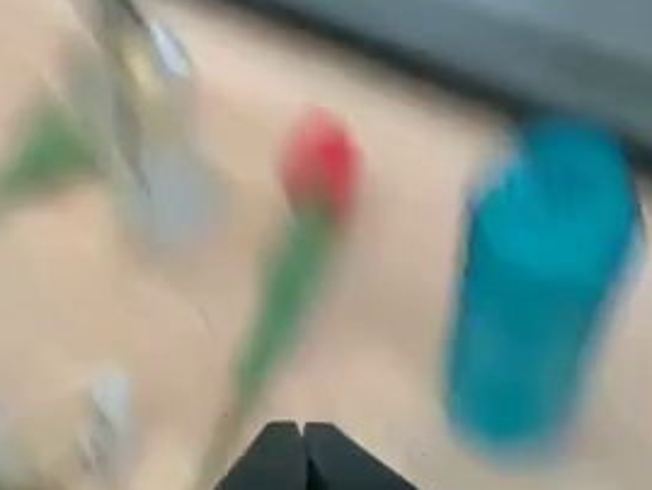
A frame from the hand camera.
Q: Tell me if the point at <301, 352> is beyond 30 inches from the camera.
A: no
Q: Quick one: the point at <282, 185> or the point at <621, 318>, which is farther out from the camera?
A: the point at <282, 185>
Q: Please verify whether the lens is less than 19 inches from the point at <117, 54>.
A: yes
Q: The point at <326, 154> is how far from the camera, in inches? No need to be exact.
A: about 16 inches
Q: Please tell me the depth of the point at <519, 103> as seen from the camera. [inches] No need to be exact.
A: about 18 inches
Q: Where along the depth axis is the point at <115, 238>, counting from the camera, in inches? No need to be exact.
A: about 16 inches
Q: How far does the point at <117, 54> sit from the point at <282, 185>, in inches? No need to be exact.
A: about 4 inches
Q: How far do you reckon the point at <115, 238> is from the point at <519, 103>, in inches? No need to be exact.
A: about 9 inches
